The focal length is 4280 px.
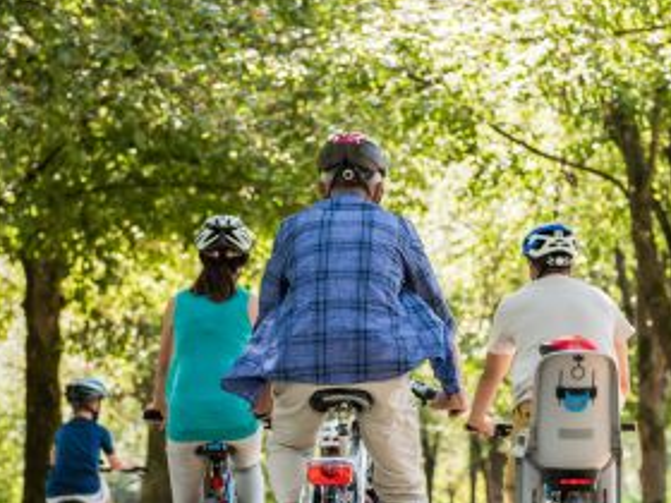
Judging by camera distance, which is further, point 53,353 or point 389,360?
point 53,353

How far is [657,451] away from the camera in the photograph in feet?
204

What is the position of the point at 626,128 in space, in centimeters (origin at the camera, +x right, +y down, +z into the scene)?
(332, -141, 4894)

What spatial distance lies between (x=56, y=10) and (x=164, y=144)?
16816 millimetres

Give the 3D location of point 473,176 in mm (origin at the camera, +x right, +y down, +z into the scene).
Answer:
(1763, -965, 54856)

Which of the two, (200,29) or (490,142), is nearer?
(200,29)

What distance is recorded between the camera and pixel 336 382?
16.0m

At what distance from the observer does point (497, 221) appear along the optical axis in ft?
228

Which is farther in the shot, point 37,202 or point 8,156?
point 37,202

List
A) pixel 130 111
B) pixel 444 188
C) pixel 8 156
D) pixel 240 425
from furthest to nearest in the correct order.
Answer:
pixel 444 188
pixel 130 111
pixel 8 156
pixel 240 425

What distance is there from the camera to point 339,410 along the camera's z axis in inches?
633

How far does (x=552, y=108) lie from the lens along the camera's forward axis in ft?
171

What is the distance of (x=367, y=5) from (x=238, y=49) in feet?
13.7

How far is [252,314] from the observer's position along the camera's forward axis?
20.3 metres

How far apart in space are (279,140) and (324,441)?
29.3 meters

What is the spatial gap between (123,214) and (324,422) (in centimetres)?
3452

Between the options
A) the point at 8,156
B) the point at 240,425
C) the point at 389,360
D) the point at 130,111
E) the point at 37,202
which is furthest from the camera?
the point at 37,202

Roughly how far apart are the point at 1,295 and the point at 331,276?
5202 cm

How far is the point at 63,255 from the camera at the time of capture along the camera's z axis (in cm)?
5242

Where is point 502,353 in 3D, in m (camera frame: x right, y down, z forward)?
(0.80, 0.49, 20.45)

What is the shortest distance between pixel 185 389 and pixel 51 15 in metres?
12.0

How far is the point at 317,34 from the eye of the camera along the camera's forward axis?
1765 inches

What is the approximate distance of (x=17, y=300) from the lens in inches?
2764
